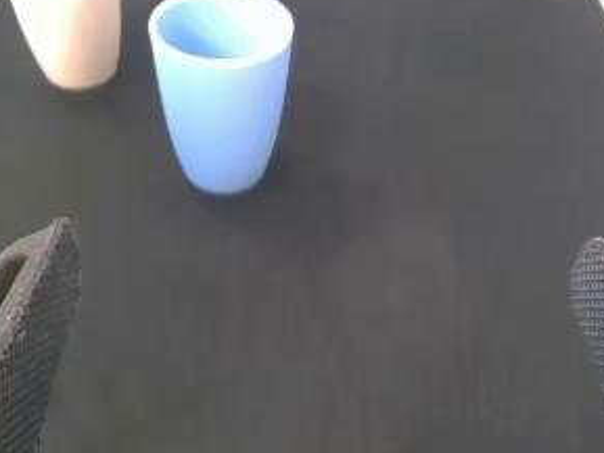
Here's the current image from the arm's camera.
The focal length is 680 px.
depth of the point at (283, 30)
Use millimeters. 387 millimeters
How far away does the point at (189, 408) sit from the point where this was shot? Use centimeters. 32.8 centimeters
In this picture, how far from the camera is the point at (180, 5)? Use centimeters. 39.5 centimeters
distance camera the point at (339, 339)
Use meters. 0.363 meters
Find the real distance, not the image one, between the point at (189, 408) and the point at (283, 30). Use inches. 8.3 inches
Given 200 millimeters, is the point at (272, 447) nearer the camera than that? no
